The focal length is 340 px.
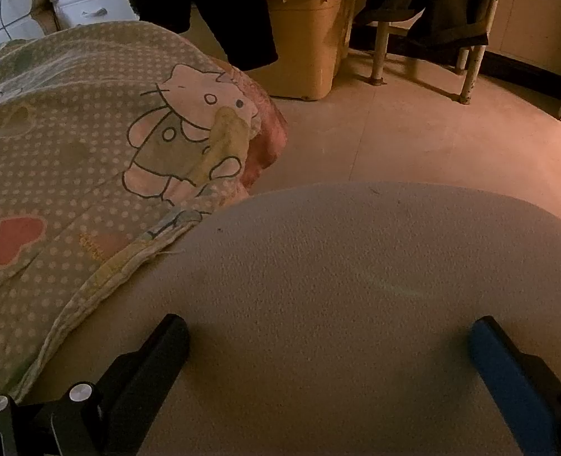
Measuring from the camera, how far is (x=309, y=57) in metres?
0.877

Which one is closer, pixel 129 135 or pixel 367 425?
pixel 367 425

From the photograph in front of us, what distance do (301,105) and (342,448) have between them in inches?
40.00

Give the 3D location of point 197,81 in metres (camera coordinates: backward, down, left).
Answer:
(-0.239, -0.110, 0.066)

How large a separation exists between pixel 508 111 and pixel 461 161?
406 millimetres

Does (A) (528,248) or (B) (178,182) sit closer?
(A) (528,248)

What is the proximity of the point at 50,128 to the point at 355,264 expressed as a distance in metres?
0.194

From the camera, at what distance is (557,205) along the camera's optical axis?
707mm

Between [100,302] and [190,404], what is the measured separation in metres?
0.069

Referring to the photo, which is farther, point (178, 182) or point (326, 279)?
point (178, 182)

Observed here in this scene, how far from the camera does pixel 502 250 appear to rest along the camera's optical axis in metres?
0.136

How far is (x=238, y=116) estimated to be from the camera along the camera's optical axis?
24.2 cm

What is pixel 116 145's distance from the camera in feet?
0.623

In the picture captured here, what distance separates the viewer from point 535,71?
0.984 m

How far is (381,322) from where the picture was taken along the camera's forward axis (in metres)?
0.124

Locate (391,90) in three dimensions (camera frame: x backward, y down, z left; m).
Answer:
(-1.036, -0.463, -0.361)

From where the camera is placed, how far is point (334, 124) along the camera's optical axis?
3.092 ft
